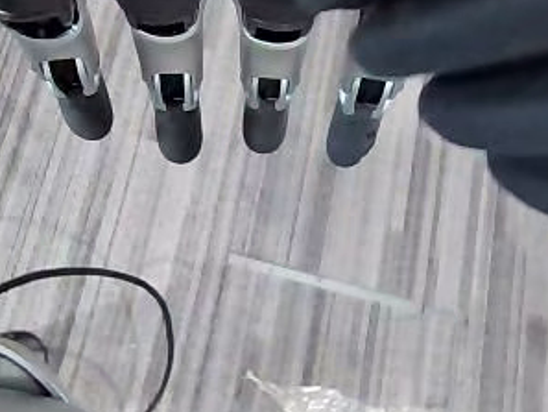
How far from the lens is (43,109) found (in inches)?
25.25

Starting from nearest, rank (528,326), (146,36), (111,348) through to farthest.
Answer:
(146,36) → (111,348) → (528,326)

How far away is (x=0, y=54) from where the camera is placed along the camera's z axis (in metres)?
0.65

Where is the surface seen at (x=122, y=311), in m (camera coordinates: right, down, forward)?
(-0.160, 0.113, 0.595)

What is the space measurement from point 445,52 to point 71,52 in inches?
5.19

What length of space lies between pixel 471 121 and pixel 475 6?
2.2cm

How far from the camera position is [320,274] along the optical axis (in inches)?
26.05

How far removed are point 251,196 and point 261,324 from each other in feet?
0.50

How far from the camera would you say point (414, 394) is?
0.64 metres

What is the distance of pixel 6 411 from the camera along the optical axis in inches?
8.01

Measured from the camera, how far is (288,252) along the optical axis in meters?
0.66

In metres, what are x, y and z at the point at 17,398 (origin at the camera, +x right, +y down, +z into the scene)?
(-0.103, 0.077, 0.225)

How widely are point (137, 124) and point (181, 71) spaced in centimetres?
49.9

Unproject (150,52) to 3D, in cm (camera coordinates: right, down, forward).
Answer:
(-3.7, -4.6, 17.2)

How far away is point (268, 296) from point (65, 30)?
503 millimetres

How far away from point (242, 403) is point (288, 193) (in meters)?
0.25

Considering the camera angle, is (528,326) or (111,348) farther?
(528,326)

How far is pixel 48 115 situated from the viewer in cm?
64.2

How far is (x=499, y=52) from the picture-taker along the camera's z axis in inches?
2.78

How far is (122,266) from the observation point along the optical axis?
609 millimetres

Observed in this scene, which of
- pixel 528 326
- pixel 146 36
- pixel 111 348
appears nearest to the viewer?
pixel 146 36

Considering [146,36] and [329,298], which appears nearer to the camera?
[146,36]

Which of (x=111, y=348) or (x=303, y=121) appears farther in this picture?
(x=303, y=121)
